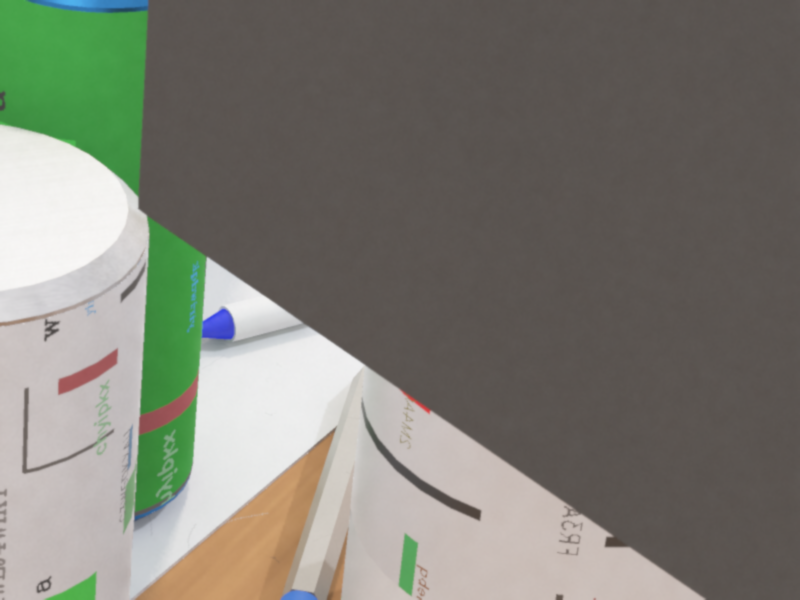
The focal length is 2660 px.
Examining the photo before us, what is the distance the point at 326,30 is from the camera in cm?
37.1

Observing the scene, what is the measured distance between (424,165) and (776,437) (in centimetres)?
6.6

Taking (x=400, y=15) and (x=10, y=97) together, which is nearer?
(x=400, y=15)

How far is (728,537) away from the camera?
1.110ft

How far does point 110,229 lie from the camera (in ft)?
1.603

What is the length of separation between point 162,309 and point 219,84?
0.586ft

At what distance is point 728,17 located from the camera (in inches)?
12.32

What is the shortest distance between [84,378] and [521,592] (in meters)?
0.093

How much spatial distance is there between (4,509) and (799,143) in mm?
220

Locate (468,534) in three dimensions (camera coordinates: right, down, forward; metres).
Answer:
(0.013, 0.044, 0.503)

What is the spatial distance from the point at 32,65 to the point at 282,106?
0.524 ft

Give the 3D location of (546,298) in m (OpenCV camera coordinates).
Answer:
(0.019, 0.000, 0.352)

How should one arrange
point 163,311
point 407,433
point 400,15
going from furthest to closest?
point 163,311, point 407,433, point 400,15

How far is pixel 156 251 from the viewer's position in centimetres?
55.8

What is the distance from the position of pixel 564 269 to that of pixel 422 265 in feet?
0.094

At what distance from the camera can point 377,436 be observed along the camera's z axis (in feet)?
1.696

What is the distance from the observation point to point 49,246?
48.1cm

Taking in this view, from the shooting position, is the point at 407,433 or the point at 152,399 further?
the point at 152,399

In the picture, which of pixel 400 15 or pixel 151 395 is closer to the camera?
pixel 400 15

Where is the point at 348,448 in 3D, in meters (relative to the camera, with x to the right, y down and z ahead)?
(-0.012, 0.034, 0.615)

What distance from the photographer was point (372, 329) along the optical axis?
38.2cm

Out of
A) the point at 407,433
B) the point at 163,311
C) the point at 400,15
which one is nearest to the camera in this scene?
the point at 400,15

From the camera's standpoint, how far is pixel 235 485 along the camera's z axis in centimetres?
61.4
